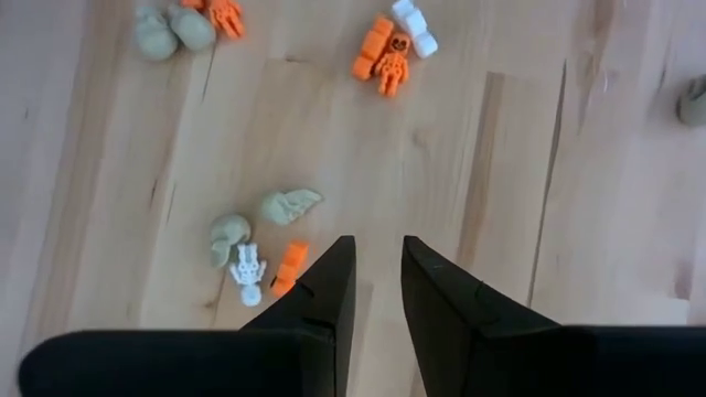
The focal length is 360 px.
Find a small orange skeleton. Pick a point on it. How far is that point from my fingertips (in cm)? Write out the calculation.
Where the fingertips would meet: at (385, 257), depth ≈ 10.9 cm
Small orange skeleton: at (391, 67), depth ≈ 20.4 cm
Ahead = object depth - fingertip depth = 20.4 - 10.9 = 9.5 cm
Right of the fingertips ≈ 1.2 cm
Down from the fingertips ≈ -9.1 cm
Straight-line distance = √(ahead² + right² + down²) = √(9.5² + 1.2² + (-9.1)²) = 13.2 cm
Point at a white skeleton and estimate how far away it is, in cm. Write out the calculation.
Pixel: (248, 269)
Edges: (242, 301), (251, 244)
Size in the image = √((251 - 242)² + (301 - 244)²) = 58 px
Physical size ≈ 3.2 cm
Distance = focal length · physical size / size in the image = 360 · 3.2 / 58 = 19.9 cm
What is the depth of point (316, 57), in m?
0.217
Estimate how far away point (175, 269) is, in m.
0.213
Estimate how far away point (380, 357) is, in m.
0.206
